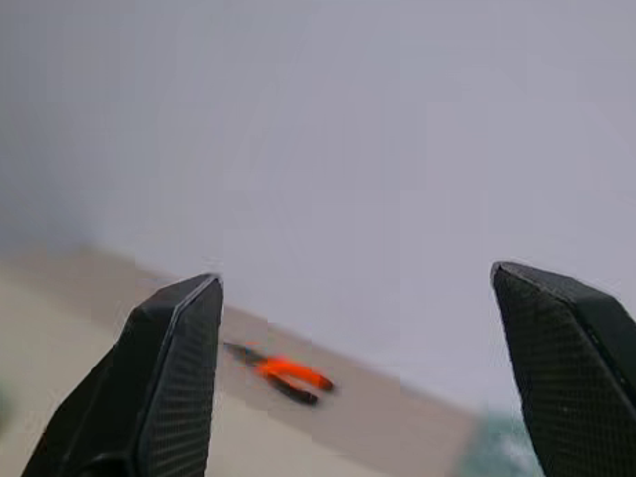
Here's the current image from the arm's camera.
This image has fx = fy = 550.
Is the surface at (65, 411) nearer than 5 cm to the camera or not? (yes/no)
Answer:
no
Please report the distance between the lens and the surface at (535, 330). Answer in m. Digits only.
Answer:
0.086
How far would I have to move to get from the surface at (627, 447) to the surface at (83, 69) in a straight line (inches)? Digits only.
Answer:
37.7
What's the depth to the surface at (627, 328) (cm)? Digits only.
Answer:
7.2
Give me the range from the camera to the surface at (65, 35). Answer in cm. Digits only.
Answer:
87.6
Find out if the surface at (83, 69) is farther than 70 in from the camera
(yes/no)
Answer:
no
